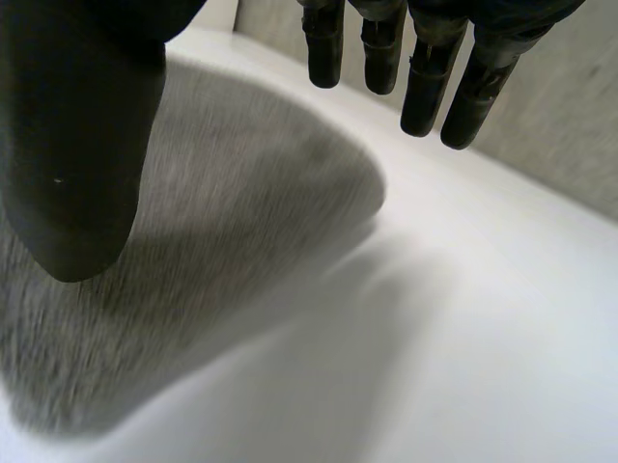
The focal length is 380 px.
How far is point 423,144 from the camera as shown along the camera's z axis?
535 mm

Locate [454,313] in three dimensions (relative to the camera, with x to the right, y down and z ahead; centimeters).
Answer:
(10.2, 5.9, 26.1)

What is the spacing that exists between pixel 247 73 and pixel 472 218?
1.307 feet

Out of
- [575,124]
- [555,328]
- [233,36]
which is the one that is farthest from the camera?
[233,36]

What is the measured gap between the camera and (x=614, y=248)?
16.67 inches

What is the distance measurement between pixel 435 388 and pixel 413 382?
12 millimetres

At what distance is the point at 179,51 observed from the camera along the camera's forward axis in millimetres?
580

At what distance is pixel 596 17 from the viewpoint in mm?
459

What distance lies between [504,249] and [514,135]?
272 mm

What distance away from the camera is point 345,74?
0.696 meters

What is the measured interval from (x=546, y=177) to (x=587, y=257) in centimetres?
18.3

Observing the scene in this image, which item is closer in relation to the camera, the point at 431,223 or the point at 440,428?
the point at 440,428

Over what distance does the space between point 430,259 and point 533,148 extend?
0.346 metres

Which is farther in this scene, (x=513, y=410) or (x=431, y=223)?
(x=431, y=223)

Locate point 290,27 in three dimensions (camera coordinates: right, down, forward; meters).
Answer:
(-0.031, -0.401, 0.754)

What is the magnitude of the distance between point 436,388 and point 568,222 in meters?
0.357

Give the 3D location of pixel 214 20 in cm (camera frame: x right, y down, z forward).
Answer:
(-19.1, -43.9, 79.7)

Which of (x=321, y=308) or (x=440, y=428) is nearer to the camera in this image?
(x=440, y=428)

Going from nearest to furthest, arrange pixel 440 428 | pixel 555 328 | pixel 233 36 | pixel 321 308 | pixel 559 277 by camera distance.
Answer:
pixel 440 428
pixel 321 308
pixel 555 328
pixel 559 277
pixel 233 36

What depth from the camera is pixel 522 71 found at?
0.520 metres

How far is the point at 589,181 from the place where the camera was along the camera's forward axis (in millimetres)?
501

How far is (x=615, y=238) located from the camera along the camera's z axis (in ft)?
1.474

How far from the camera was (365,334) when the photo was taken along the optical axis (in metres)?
0.225
